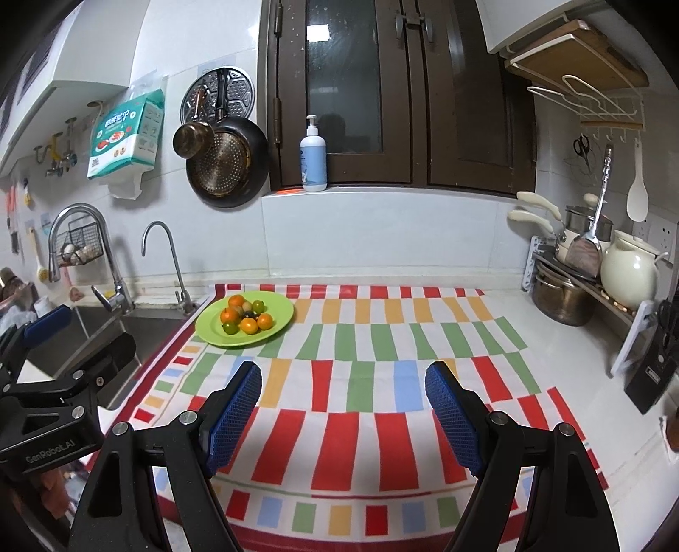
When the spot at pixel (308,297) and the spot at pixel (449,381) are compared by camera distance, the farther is the spot at pixel (308,297).
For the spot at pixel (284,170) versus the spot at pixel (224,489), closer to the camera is the spot at pixel (224,489).
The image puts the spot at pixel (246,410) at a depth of 93 millimetres.
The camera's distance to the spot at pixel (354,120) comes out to 554 millimetres.
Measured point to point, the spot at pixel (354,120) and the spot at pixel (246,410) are 666 millimetres apart.
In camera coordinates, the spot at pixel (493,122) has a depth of 516 millimetres.
